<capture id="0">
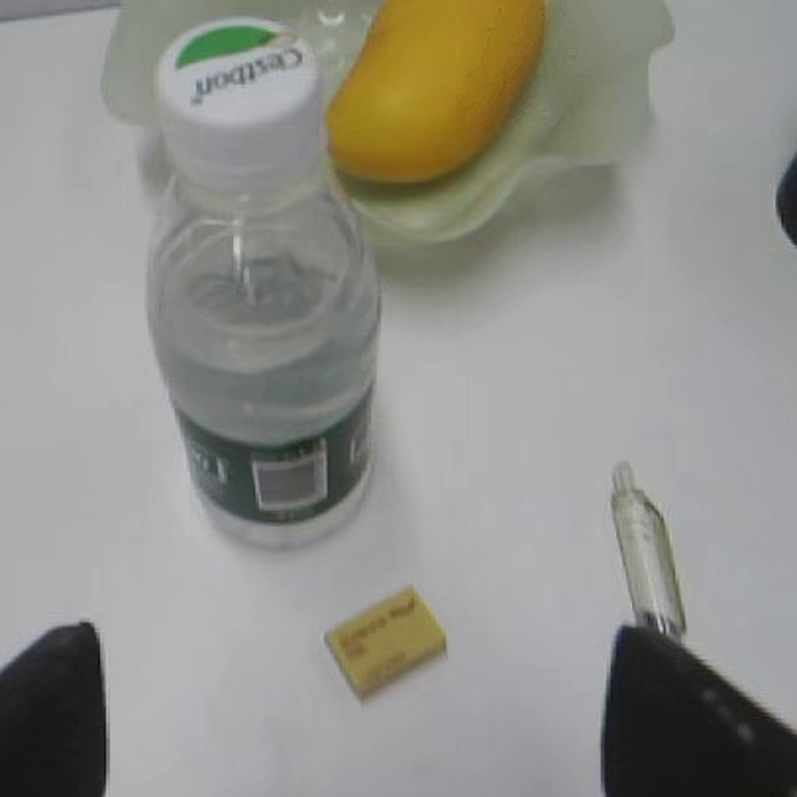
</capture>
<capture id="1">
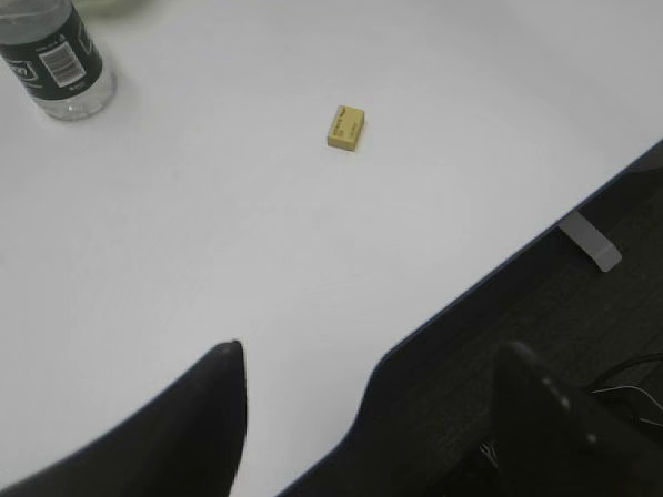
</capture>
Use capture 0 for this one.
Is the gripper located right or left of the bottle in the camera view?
right
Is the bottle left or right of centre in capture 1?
left
